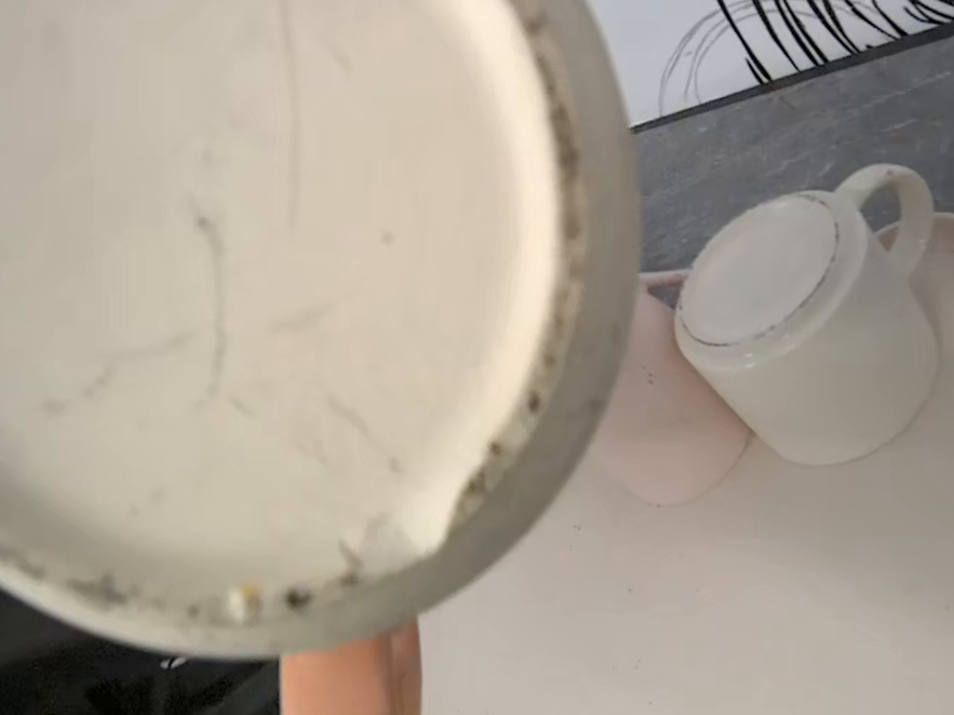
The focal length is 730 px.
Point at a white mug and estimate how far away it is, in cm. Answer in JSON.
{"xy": [808, 338], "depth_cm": 27.0}
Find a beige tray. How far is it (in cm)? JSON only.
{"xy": [932, 709], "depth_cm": 25.4}
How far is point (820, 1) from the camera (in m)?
0.463
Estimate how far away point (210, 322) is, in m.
0.063
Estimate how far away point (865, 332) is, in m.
0.276
